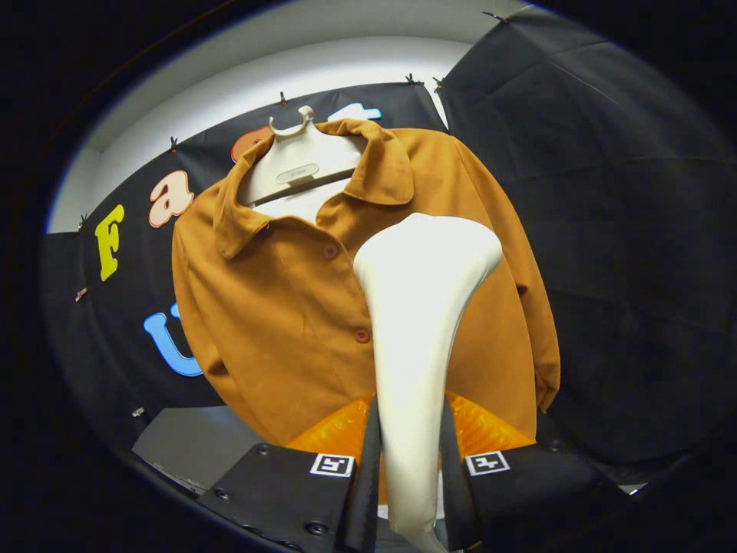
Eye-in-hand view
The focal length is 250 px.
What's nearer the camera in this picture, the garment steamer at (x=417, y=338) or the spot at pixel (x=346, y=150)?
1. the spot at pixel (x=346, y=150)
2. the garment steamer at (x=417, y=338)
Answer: 2
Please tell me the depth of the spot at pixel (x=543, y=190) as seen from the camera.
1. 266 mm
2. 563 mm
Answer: 2
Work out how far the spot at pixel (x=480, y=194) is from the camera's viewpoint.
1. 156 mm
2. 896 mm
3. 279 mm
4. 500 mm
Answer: 3
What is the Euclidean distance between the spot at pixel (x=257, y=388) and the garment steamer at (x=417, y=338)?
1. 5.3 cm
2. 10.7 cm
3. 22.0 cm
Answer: 3
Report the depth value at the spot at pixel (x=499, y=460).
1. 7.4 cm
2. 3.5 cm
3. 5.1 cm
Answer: 3
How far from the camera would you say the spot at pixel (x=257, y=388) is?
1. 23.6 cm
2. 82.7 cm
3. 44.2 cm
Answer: 1
